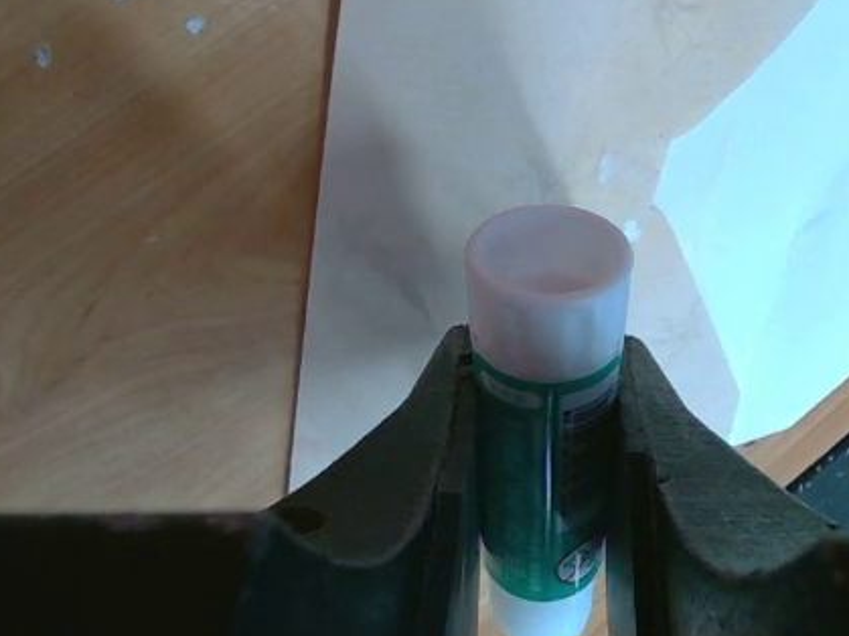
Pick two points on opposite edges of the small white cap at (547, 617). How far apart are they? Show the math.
Real span ≈ 1.4 cm
Endpoints: (497, 619), (589, 616)
Span in pixels = √((589 - 497)² + (619 - 616)²) = 92 px
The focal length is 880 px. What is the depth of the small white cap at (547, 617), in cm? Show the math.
Depth = focal length × real span / span in pixels = 880 × 1.4 / 92 = 13.4 cm
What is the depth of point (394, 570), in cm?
5.9
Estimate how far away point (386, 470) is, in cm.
8.7
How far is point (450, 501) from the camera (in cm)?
8.7
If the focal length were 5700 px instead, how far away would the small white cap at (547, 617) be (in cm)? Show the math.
Depth = focal length × real span / span in pixels = 5700 × 1.4 / 92 = 86.7 cm
